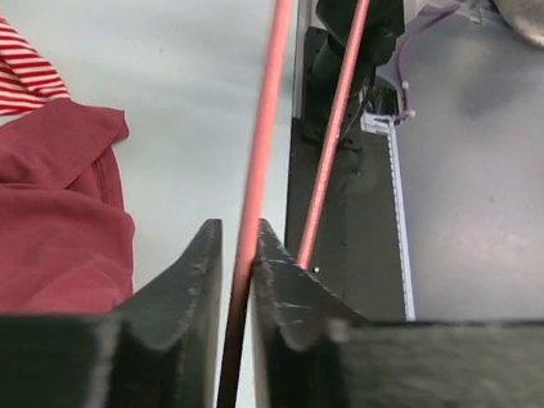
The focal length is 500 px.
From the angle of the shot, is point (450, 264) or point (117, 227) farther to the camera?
point (450, 264)

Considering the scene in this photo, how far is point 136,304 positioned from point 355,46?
0.467 m

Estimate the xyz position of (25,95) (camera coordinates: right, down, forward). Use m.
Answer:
(-0.243, -0.106, 0.473)

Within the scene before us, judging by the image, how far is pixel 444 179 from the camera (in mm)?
590

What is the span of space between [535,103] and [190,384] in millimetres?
781

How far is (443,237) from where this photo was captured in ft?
1.782

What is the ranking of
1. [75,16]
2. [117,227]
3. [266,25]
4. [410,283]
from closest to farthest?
[117,227]
[410,283]
[75,16]
[266,25]

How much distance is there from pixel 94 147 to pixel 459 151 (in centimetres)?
43.1

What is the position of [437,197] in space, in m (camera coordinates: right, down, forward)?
(0.184, -0.008, 0.572)

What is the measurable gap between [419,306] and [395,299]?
2.6 centimetres

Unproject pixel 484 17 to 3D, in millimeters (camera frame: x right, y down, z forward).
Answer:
(346, -305, 820)

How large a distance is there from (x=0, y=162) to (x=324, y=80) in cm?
35.7

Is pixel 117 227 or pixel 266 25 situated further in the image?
pixel 266 25

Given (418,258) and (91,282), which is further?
(418,258)

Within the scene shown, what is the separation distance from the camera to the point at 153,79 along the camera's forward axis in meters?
0.544

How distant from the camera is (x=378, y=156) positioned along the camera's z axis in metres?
0.577

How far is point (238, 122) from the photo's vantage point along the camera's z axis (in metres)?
0.548

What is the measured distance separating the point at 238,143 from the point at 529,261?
338 millimetres

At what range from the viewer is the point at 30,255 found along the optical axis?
380mm

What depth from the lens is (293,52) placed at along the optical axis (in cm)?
63.9

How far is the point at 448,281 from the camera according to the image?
20.27 inches

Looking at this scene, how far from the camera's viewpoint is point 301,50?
646mm

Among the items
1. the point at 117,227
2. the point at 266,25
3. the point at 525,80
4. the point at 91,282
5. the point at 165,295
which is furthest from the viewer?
the point at 525,80
